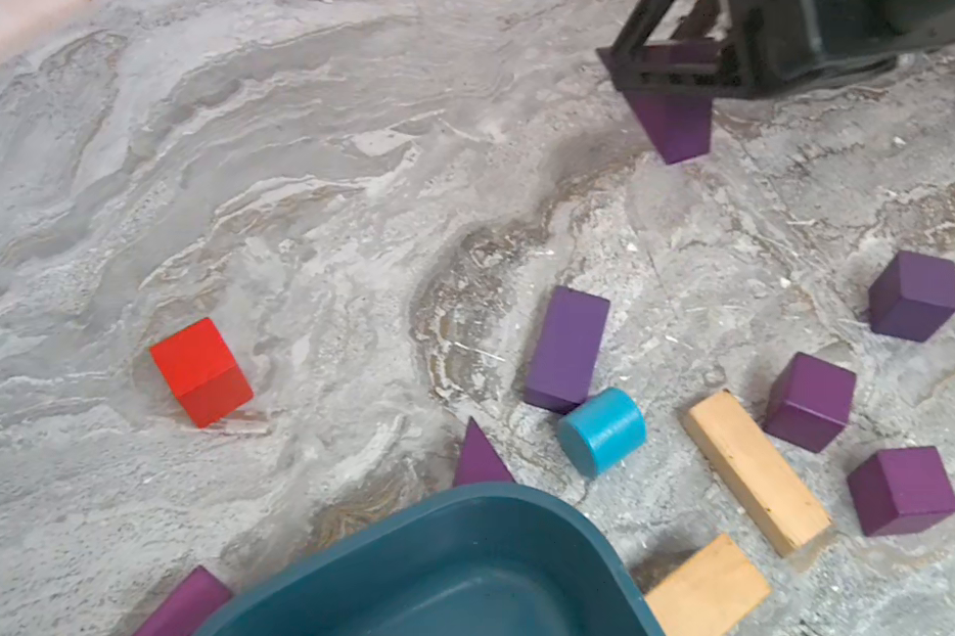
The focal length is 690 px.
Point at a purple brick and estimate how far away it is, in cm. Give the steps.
Location: (579, 314)
Edges: (550, 410), (584, 292)
Size in the image = sqrt((584 - 550)^2 + (410 - 292)^2) = 123 px
Real size: about 6.1 cm
Depth = focal length * real size / size in the image = 690 * 6.1 / 123 = 34.2 cm
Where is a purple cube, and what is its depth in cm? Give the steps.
Location: (811, 399)
Edges: (794, 443), (826, 362)
Size in the image = sqrt((826 - 794)^2 + (443 - 362)^2) = 87 px
Real size: about 3.9 cm
Depth = focal length * real size / size in the image = 690 * 3.9 / 87 = 30.9 cm
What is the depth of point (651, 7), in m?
0.251
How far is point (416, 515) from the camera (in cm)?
24.2
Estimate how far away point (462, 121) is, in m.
0.415
